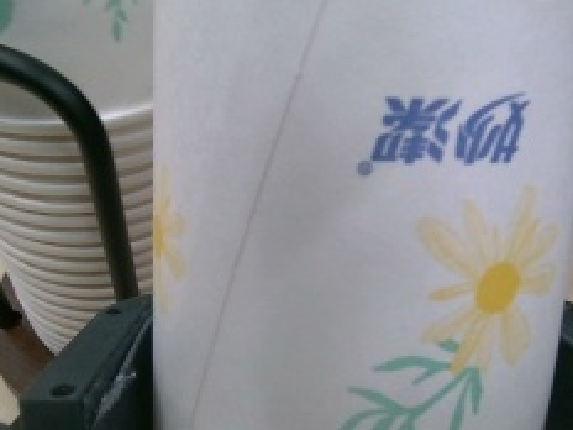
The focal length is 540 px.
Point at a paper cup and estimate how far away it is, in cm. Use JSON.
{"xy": [371, 124], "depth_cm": 4.6}
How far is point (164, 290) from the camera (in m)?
0.064
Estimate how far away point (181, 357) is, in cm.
6.3
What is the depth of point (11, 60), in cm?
9.7
